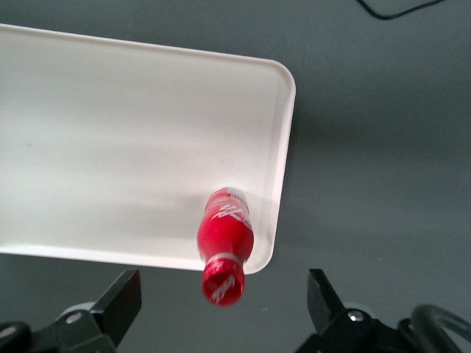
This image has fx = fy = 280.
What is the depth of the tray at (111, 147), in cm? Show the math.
Actual size ~ 25.9 cm
Edges: (128, 264), (149, 45)
Size in pixels = sqrt((149 - 128)**2 + (264 - 45)**2) = 220 px
Distance from the camera = focal length * actual size / size in pixels = 280 * 25.9 / 220 = 33.0 cm
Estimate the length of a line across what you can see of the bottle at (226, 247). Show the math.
Actual size ~ 4.1 cm
Edges: (197, 241), (250, 253)
Size in pixels = sqrt((250 - 197)**2 + (253 - 241)**2) = 54 px
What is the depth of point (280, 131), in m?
0.329
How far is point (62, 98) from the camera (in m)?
0.311
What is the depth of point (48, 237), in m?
0.341
